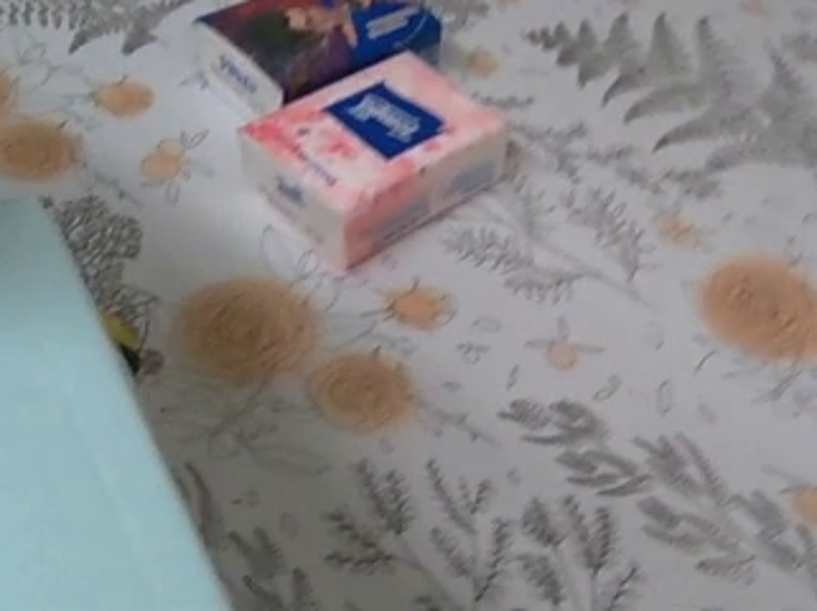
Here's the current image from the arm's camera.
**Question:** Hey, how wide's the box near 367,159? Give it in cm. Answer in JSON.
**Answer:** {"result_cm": 7.5}

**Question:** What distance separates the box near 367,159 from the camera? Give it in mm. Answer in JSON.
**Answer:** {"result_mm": 313}

